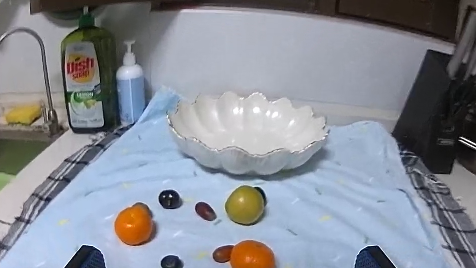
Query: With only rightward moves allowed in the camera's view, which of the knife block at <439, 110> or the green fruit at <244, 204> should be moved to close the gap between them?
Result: The green fruit.
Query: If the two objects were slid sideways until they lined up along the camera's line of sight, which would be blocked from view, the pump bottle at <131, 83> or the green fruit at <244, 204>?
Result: The pump bottle.
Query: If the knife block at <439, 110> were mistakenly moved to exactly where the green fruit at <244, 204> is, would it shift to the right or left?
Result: Left.
